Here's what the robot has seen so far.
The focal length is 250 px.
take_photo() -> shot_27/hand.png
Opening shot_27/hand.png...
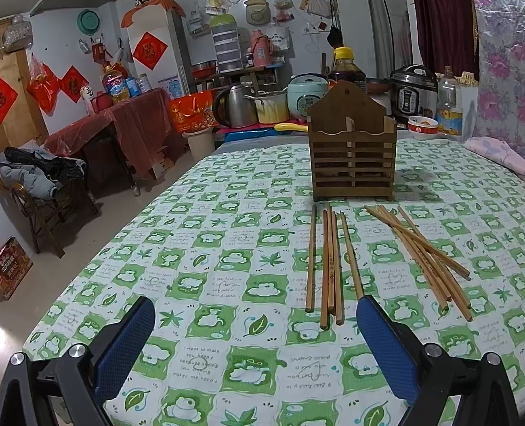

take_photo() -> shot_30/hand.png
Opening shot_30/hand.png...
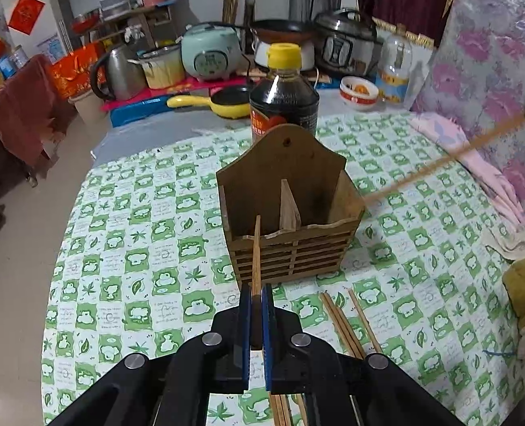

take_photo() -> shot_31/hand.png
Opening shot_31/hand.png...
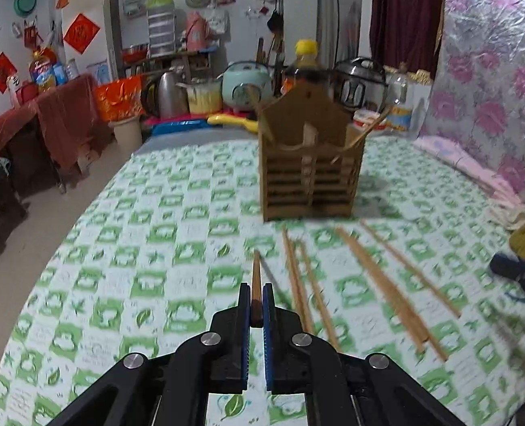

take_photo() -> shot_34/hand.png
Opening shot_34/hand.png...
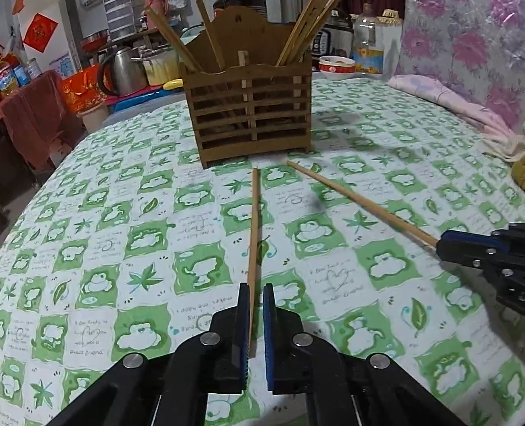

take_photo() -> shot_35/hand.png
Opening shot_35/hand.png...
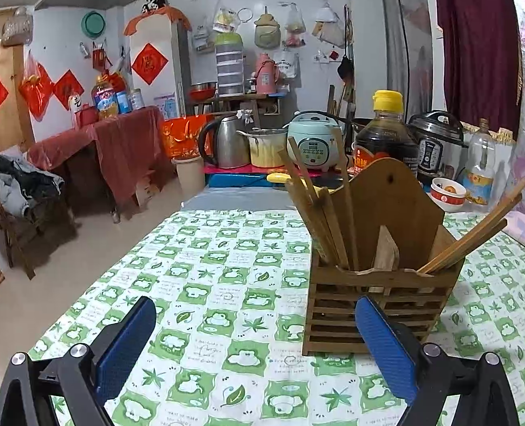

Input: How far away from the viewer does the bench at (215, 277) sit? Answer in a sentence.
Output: From the lens, the bench at (215, 277) is about 0.368 m away.
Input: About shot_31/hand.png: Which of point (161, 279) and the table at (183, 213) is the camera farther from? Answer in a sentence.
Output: Of point (161, 279) and the table at (183, 213), the more remote from the camera is the table at (183, 213).
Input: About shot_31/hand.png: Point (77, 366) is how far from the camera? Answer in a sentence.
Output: Measured from the camera, point (77, 366) is 0.158 m away.
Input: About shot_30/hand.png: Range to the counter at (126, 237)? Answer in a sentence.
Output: Along the camera's viewing axis, the counter at (126, 237) is 0.382 m out.
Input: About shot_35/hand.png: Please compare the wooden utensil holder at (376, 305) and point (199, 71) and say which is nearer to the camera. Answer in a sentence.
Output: Of the wooden utensil holder at (376, 305) and point (199, 71), the one in front from the camera's view is the wooden utensil holder at (376, 305).
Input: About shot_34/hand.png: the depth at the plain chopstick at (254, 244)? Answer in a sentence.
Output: Seen from the camera, the plain chopstick at (254, 244) lies at a depth of 0.195 m.
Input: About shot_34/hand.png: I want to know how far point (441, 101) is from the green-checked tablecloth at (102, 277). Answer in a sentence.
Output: The vector from point (441, 101) to the green-checked tablecloth at (102, 277) has a length of 0.779 m.
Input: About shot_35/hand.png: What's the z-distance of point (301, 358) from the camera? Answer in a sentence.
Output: The estimated depth of point (301, 358) from the camera is 0.230 m.
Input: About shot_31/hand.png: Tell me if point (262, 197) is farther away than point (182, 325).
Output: yes
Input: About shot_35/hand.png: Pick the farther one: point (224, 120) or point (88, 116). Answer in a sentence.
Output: Between point (224, 120) and point (88, 116), the one lying at greater depth is point (88, 116).
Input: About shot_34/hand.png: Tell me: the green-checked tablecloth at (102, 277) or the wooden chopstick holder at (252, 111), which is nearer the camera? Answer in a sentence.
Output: Between the green-checked tablecloth at (102, 277) and the wooden chopstick holder at (252, 111), the one that comes first in depth is the green-checked tablecloth.
